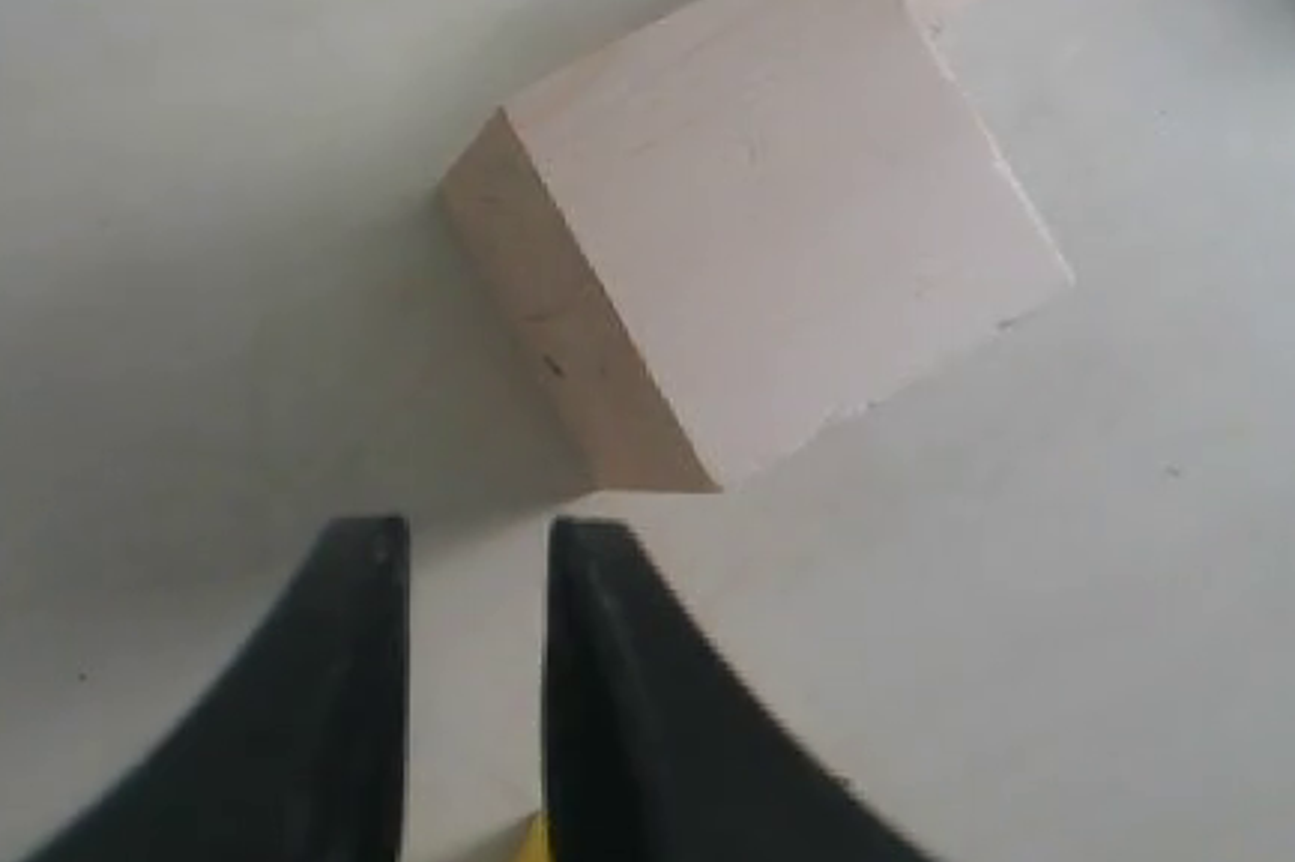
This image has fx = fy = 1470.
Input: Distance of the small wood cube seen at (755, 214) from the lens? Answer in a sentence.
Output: The small wood cube seen at (755, 214) sits about 10.2 inches away.
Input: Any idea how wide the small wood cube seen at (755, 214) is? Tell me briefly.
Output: Close to 3.9 inches.
